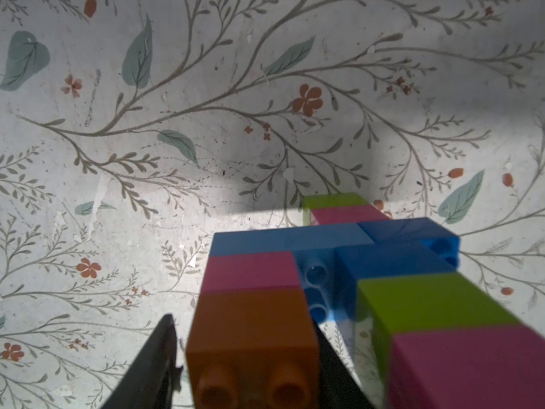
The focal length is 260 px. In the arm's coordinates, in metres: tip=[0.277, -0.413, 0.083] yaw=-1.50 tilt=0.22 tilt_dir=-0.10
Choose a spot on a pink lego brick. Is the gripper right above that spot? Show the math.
Pink lego brick: at (267, 271)
Going straight down, the gripper lands at: (241, 242)
Gap right in the picture ≈ 0.007 m
Gap up in the picture ≈ 0.026 m, after correcting for the viewing angle (in raw pixels, the point is below the landing spot)
Picture right, in the arm's axes = (cos(yaw), sin(yaw)) = (cos(-1.50), sin(-1.50)) = (0.071, -0.997)
Picture up, in the arm's axes = (-sin(yaw), cos(yaw)) = (0.997, 0.071)
Move = gap right * picture right + gap up * picture up = 0.007 * (0.071, -0.997) + 0.026 * (0.997, 0.071) = (0.026, -0.005) m
New position = tip + move = (0.277, -0.413) + (0.026, -0.005) = (0.303, -0.418) m
Distance to move = sqrt(0.026^2 + (-0.005)^2) = 0.026 m
Lined up (within 0.02 m)? 0.026 >= 0.02, so no
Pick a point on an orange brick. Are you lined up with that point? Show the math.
Orange brick: at (252, 346)
Going straight down, the gripper lands at: (241, 242)
Gap right in the picture ≈ 0.001 m
Gap up in the picture ≈ 0.024 m, after correcting for the viewing angle (in raw pixels, the point is below the landing spot)
Picture right, in the arm's axes = (cos(yaw), sin(yaw)) = (cos(-1.50), sin(-1.50)) = (0.071, -0.997)
Picture up, in the arm's axes = (-sin(yaw), cos(yaw)) = (0.997, 0.071)
Move = gap right * picture right + gap up * picture up = 0.001 * (0.071, -0.997) + 0.024 * (0.997, 0.071) = (0.024, 0.001) m
New position = tip + move = (0.277, -0.413) + (0.024, 0.001) = (0.301, -0.412) m
Distance to move = sqrt(0.024^2 + 0.001^2) = 0.024 m
Lined up (within 0.02 m)? 0.024 >= 0.02, so no
